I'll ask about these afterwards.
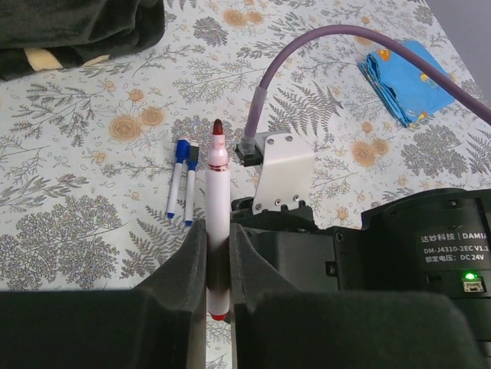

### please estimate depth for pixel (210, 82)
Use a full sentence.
From where the picture was taken, pixel (210, 82) is about 49.5 cm away.

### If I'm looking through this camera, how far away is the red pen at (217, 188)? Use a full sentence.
The range from the camera to the red pen at (217, 188) is 11.5 cm.

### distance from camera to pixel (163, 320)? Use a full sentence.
Pixel (163, 320) has a depth from the camera of 4.1 cm.

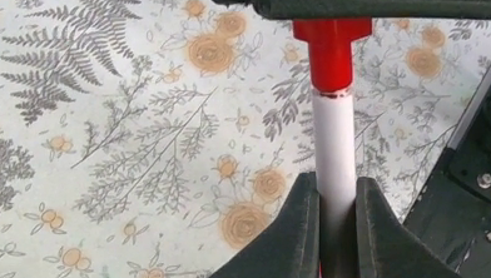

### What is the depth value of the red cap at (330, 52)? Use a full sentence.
Relative to the camera, the red cap at (330, 52) sits at a depth of 10.5 cm.

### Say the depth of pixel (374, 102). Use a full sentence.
From where the picture was taken, pixel (374, 102) is about 51.7 cm away.

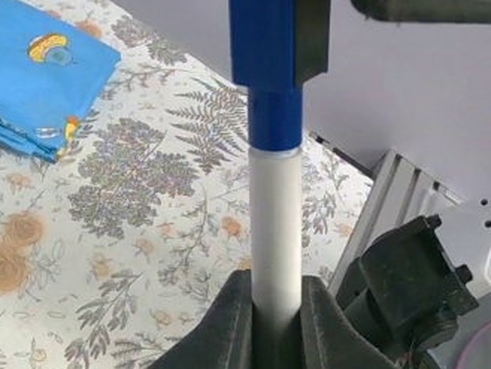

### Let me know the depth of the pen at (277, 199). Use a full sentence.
The distance between the lens and the pen at (277, 199) is 10.8 cm.

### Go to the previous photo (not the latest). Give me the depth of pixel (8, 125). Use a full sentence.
From where the picture was taken, pixel (8, 125) is about 46.6 cm away.

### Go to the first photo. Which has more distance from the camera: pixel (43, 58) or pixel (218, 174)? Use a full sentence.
Of pixel (218, 174) and pixel (43, 58), the camera is farther from pixel (43, 58).

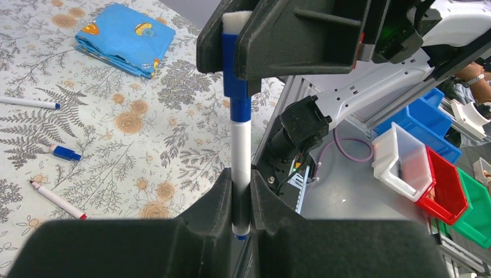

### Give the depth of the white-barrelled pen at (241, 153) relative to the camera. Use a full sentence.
The estimated depth of the white-barrelled pen at (241, 153) from the camera is 11.1 cm.

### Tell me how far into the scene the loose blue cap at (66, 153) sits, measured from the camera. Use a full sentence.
The distance between the lens and the loose blue cap at (66, 153) is 36.1 cm.

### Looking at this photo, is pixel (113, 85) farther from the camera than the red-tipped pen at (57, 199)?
Yes

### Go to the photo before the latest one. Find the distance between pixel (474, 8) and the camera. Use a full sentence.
The range from the camera to pixel (474, 8) is 7.7 cm.

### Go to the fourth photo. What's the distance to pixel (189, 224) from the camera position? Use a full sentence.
Along the camera's viewing axis, pixel (189, 224) is 7.3 cm out.

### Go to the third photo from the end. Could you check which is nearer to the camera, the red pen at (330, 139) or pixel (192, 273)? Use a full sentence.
Looking at the red pen at (330, 139) and pixel (192, 273), the camera sits closer to the red pen at (330, 139).

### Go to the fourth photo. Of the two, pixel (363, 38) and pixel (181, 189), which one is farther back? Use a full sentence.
Given pixel (363, 38) and pixel (181, 189), the farther one from the lens is pixel (181, 189).

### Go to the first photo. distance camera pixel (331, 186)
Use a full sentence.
Along the camera's viewing axis, pixel (331, 186) is 49.6 cm out.

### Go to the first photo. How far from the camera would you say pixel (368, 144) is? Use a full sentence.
The distance between the lens and pixel (368, 144) is 55.3 cm.

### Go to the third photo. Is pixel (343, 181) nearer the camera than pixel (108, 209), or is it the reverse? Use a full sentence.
Between pixel (343, 181) and pixel (108, 209), the one closer to the camera is pixel (108, 209).

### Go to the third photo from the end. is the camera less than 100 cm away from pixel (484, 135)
Yes

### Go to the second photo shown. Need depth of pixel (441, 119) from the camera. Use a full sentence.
The distance from the camera to pixel (441, 119) comes out to 51.7 cm.

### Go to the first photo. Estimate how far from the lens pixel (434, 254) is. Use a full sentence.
Pixel (434, 254) has a depth from the camera of 16.1 cm.

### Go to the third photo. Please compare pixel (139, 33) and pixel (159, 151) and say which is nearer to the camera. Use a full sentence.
Depth-wise, of pixel (139, 33) and pixel (159, 151), the nearer is pixel (159, 151).

